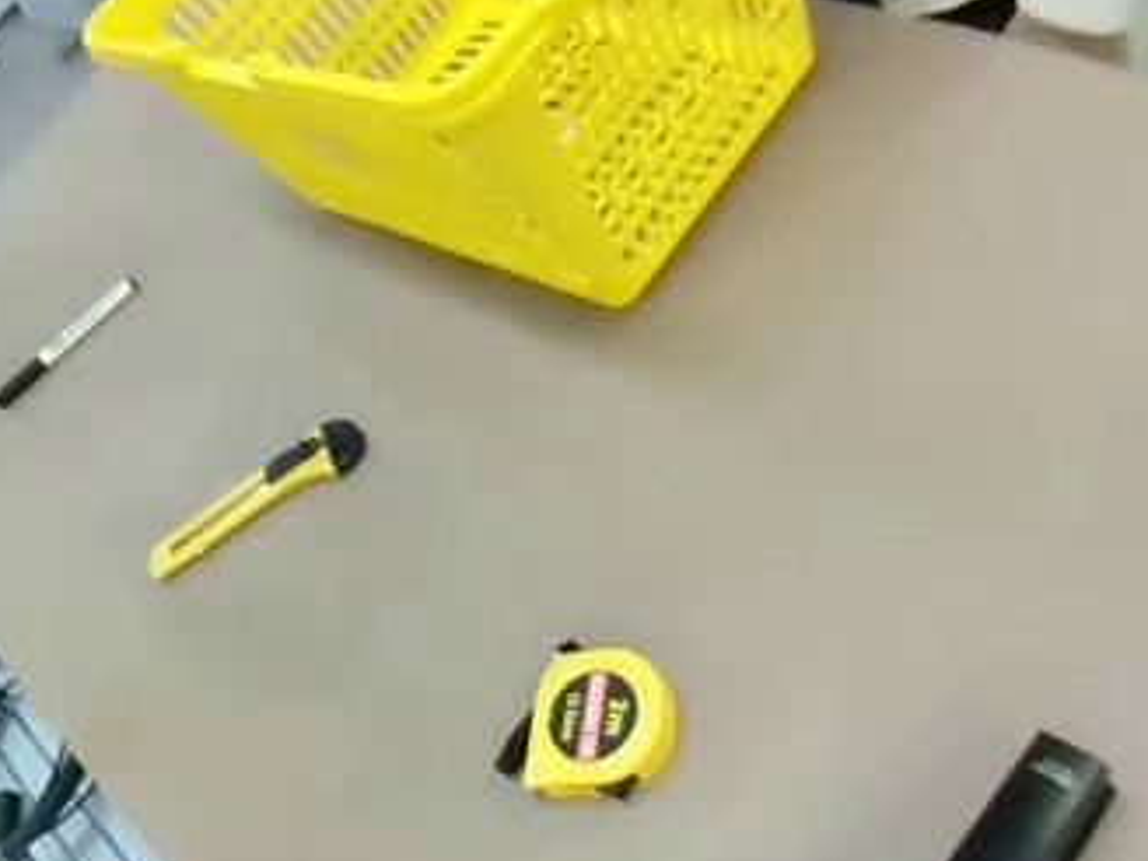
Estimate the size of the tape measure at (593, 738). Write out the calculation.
Physical span ≈ 6.3 cm
Endpoints: (564, 795), (637, 656)
Apparent span = √((637 - 564)² + (795 - 656)²) = 157 px
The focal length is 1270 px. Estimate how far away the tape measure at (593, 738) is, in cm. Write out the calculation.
Depth = focal length · physical span / apparent span = 1270 · 6.3 / 157 = 51.0 cm
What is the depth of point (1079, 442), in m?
0.464
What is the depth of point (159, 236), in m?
0.888
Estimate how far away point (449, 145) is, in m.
0.494
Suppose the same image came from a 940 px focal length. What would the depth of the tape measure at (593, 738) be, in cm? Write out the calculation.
Depth = focal length · physical span / apparent span = 940 · 6.3 / 157 = 37.7 cm
